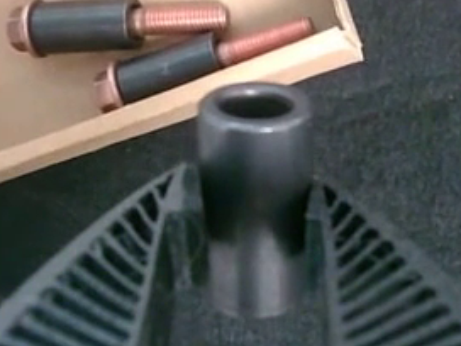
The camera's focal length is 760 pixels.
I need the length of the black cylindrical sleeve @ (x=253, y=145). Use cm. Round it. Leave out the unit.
4
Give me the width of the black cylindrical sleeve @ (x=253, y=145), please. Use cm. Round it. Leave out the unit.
2
